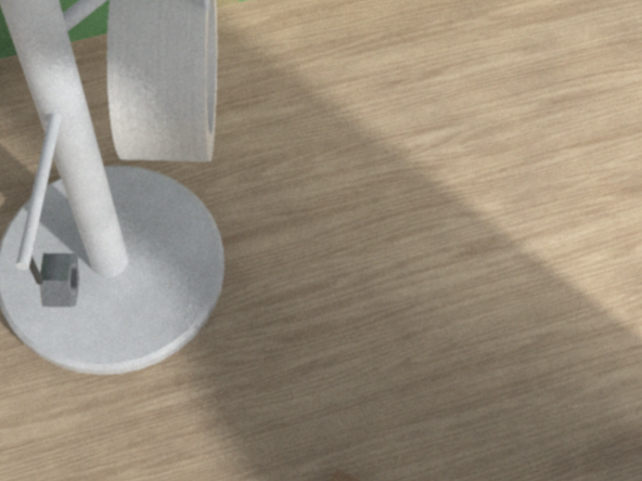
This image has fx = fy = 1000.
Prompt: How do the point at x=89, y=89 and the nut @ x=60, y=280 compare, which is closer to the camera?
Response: The nut @ x=60, y=280.

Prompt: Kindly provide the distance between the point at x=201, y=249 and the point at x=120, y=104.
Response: 18.4cm.

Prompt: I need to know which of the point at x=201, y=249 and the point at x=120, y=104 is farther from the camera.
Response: The point at x=201, y=249.

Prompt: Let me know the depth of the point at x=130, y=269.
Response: 65.7cm.

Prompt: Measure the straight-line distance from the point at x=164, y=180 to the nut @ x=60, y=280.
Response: 22.9cm.

